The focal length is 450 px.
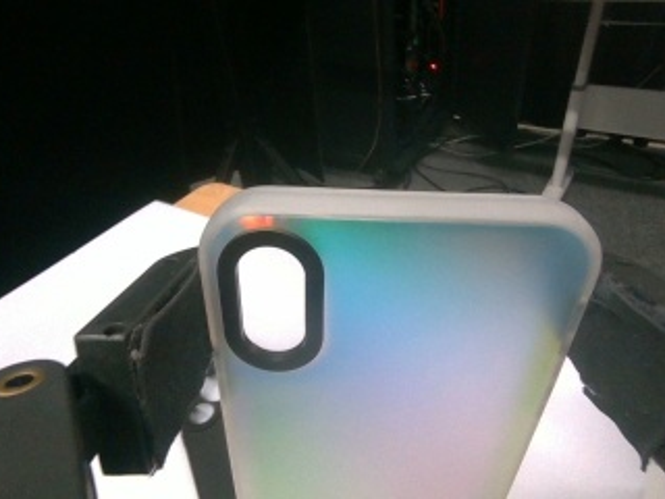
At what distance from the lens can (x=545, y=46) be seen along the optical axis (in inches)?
64.50

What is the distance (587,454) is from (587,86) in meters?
1.456

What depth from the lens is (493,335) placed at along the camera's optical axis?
0.080 metres

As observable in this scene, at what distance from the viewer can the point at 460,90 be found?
6.290 feet

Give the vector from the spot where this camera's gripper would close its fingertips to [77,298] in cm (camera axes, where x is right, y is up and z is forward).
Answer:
(-27.3, -4.4, 35.6)

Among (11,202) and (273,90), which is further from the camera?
(273,90)

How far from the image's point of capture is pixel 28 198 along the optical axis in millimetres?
1058

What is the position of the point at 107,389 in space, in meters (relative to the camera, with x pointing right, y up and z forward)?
(-0.032, -0.020, 0.066)

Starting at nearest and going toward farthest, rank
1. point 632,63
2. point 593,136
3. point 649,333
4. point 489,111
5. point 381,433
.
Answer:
point 649,333
point 381,433
point 632,63
point 489,111
point 593,136

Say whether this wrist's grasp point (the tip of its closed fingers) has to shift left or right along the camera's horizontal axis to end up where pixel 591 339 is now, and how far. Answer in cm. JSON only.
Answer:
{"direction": "right", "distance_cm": 3.7}

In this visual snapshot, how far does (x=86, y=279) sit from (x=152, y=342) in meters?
0.486

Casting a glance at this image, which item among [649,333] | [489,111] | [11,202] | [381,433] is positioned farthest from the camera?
[489,111]

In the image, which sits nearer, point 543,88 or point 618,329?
point 618,329

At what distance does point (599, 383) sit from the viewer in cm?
8.2

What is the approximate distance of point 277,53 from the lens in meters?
1.406

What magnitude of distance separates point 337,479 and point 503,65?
1745 millimetres

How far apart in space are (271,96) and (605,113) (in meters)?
1.102

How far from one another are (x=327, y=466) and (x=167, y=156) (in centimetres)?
146.2

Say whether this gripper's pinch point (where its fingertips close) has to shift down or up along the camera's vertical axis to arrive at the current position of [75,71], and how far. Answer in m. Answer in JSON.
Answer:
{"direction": "up", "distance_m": 0.434}

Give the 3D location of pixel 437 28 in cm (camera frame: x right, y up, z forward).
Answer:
(42.7, 89.8, 181.3)

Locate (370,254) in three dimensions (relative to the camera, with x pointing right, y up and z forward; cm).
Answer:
(0.6, -0.1, 7.3)

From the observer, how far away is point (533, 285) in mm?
75

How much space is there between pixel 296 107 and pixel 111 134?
569mm

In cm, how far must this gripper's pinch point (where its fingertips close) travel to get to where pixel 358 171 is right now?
164.0

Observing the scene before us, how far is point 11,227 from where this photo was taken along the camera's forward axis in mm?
1039

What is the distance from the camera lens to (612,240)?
144.3 cm

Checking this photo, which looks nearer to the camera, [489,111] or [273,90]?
[273,90]
